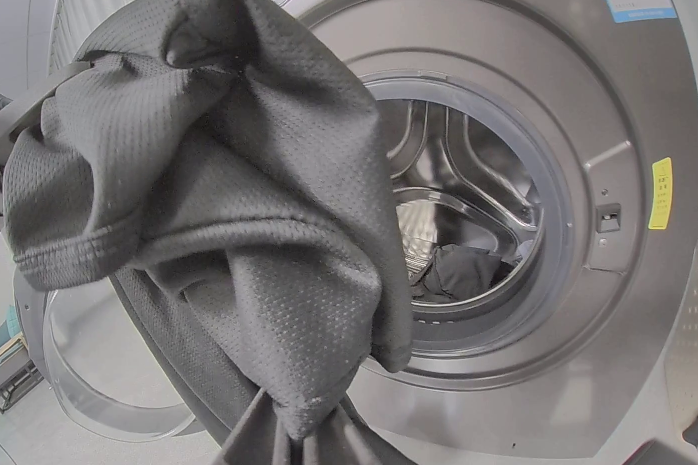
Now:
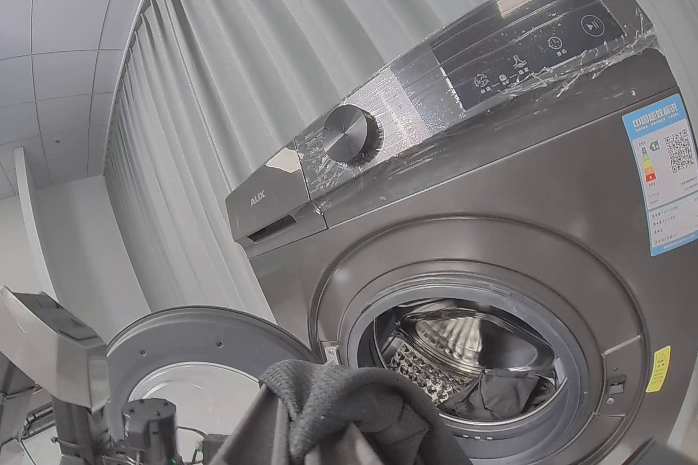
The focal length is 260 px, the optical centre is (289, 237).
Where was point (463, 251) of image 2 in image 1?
[381, 39]
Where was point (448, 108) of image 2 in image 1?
out of view
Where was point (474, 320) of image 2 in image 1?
[427, 206]
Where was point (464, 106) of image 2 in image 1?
out of view
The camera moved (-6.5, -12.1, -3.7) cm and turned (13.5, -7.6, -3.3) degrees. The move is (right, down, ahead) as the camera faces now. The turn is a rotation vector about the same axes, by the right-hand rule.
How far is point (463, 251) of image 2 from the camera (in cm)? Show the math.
In image 1: (381, 39)
Lens distortion: too large to triangulate
Depth ≈ 22.1 cm
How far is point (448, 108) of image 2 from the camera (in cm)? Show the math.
In image 1: out of view, so can't triangulate
Depth ≈ 17.9 cm
